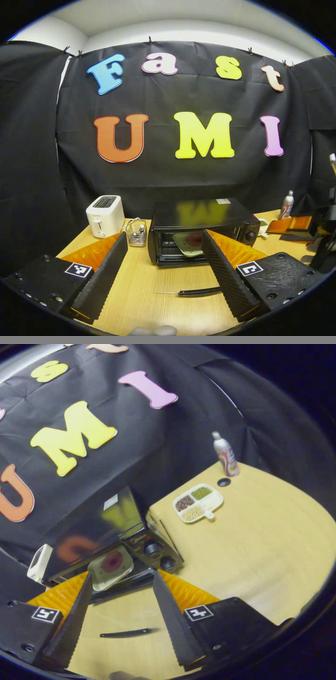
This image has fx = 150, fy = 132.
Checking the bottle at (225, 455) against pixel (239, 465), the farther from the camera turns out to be pixel (239, 465).
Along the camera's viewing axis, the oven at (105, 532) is 11 inches out.
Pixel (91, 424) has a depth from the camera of 19 inches.
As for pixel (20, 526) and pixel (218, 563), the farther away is pixel (20, 526).
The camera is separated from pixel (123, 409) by 20 inches.
